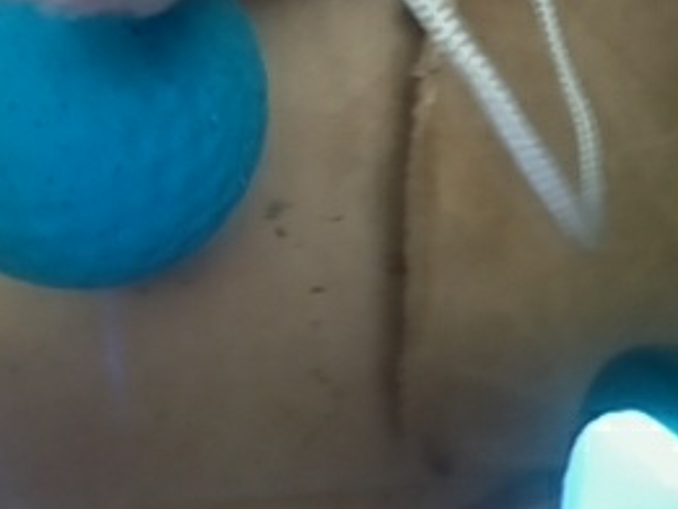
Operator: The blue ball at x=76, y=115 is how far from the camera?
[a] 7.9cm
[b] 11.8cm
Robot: [a] 7.9cm
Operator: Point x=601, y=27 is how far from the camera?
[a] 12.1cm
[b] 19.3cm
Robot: [a] 12.1cm
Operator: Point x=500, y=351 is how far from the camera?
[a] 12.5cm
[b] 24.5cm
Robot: [a] 12.5cm
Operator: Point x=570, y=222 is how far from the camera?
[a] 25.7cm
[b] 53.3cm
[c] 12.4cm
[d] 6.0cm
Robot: [c] 12.4cm
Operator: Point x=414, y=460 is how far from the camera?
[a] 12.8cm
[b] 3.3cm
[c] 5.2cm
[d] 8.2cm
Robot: [a] 12.8cm
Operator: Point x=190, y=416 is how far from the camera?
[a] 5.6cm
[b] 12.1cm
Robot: [b] 12.1cm
